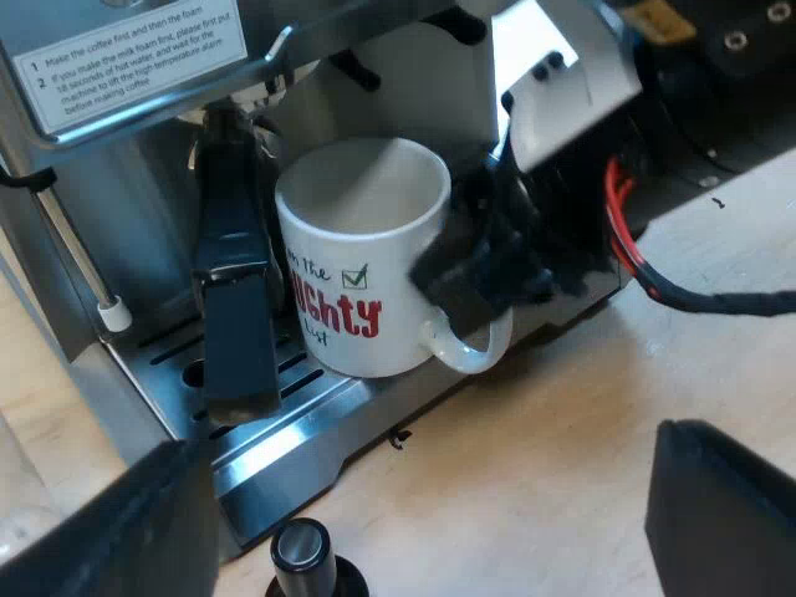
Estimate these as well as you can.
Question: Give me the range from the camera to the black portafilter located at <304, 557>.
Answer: Around 0.304 meters

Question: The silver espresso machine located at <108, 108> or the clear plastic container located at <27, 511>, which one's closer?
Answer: The silver espresso machine

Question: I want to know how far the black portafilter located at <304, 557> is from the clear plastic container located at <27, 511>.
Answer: Around 0.146 meters

